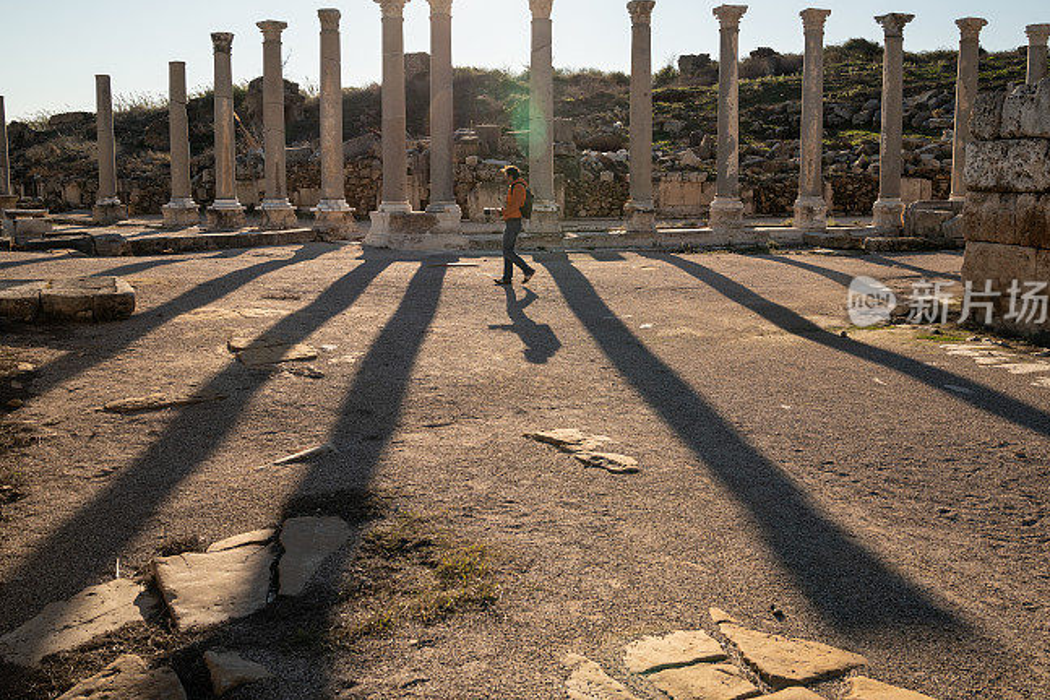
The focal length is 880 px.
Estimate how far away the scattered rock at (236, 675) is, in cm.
289.6
